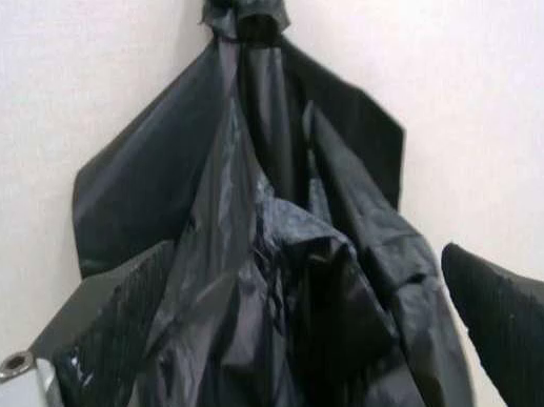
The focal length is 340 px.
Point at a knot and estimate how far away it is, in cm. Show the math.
Location: (256, 20)
Edges: (203, 21), (288, 21)
Span in pixels = 288 - 203 = 85 px
Actual span ≈ 6.0 cm
Depth = focal length × actual span / span in pixels = 340 × 6.0 / 85 = 24.0 cm
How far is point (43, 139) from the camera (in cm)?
23.4
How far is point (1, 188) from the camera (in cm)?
23.0
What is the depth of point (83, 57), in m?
0.23
